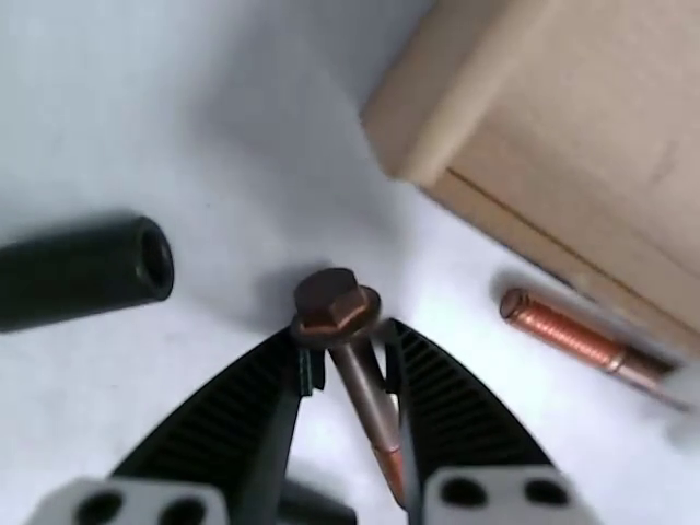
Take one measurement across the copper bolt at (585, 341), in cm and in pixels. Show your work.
True size ≈ 4.5 cm
Edge pixels: (502, 299), (660, 380)
Size in pixels = √((660 - 502)² + (380 - 299)²) = 178 px
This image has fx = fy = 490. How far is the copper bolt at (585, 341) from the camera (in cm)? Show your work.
Depth = focal length · true size / size in pixels = 490 · 4.5 / 178 = 12.4 cm
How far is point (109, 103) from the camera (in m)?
0.10
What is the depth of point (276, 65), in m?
0.10
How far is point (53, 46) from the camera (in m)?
0.10
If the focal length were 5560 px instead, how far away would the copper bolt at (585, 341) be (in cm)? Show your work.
Depth = focal length · true size / size in pixels = 5560 · 4.5 / 178 = 140.6 cm
